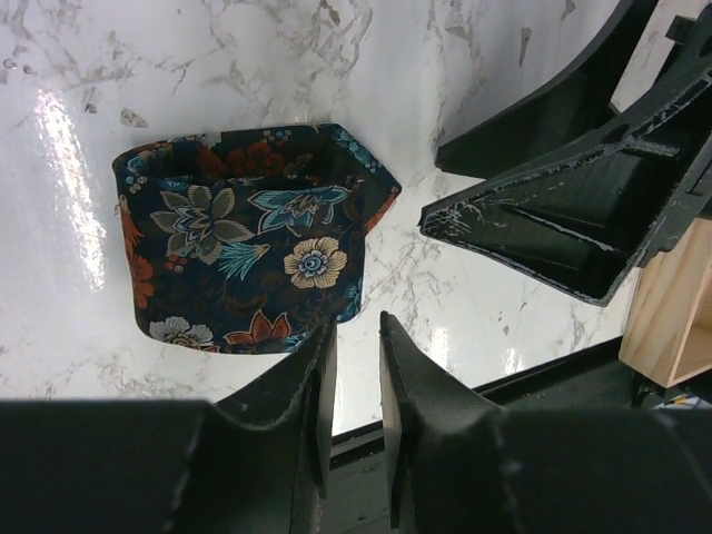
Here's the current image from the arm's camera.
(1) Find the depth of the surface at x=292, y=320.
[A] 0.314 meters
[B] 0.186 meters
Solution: B
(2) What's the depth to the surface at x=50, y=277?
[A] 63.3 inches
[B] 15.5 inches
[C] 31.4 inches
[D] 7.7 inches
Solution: D
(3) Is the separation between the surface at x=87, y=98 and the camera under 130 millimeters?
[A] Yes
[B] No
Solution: B
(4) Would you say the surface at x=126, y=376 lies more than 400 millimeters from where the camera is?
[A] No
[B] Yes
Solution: A
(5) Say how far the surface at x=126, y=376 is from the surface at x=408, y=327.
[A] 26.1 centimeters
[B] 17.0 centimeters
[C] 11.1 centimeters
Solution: B
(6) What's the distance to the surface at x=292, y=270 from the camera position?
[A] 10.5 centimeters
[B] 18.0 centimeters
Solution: B
